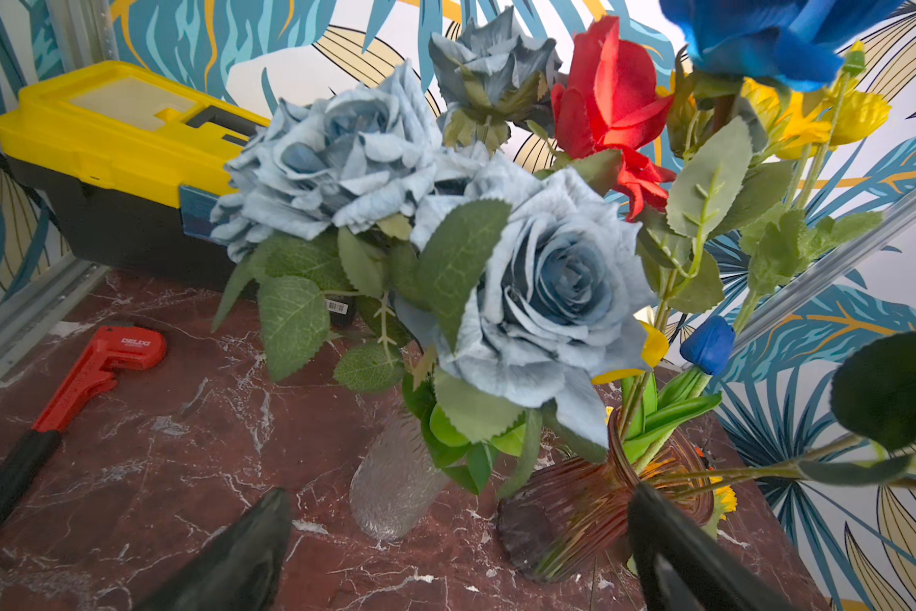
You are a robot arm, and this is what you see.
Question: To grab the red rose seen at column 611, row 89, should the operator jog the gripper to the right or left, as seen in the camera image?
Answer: right

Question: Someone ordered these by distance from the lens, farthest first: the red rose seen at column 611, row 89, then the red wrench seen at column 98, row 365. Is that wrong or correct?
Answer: wrong

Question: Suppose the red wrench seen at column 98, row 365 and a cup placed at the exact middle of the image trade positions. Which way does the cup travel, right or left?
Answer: left

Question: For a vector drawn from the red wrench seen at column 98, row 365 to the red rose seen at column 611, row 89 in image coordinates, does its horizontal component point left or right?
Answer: right

